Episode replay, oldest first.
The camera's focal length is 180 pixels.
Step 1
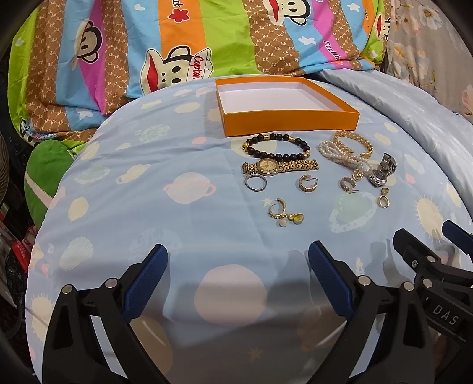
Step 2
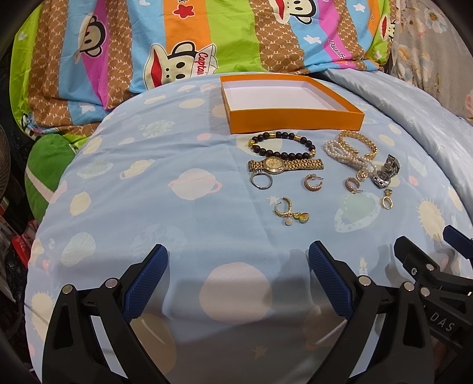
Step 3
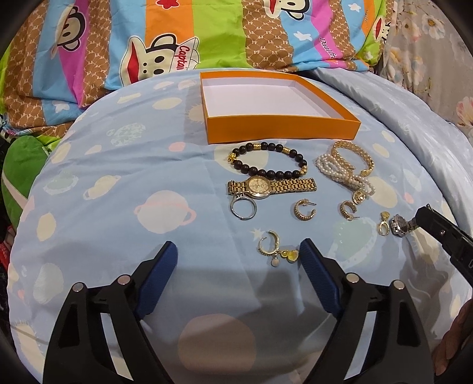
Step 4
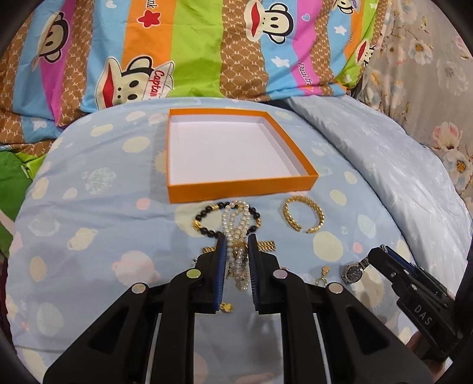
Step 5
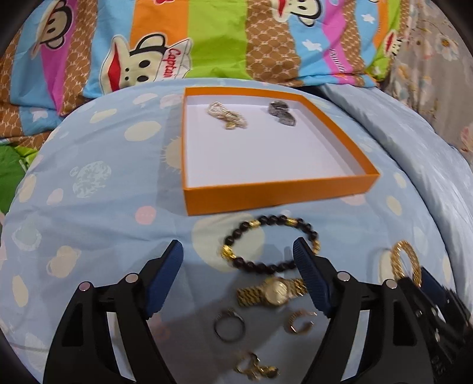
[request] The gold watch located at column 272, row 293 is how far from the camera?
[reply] Around 4.2 inches.
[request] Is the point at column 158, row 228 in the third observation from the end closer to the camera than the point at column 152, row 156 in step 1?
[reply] Yes.
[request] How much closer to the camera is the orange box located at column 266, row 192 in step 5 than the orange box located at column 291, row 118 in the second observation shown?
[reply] 3.1 inches.
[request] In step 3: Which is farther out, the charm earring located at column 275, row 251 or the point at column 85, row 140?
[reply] The point at column 85, row 140.
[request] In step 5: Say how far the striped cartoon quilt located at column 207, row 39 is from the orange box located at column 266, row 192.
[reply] Around 15.6 inches.
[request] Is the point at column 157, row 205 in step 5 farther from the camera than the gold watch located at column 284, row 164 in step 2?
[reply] No.
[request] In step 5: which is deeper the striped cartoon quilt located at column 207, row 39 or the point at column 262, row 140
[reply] The striped cartoon quilt located at column 207, row 39.
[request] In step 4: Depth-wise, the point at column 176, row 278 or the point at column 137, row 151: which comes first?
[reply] The point at column 176, row 278.
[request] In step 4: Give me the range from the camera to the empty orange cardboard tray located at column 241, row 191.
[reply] Around 8.8 inches.
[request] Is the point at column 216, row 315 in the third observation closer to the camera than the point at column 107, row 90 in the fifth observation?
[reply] Yes.
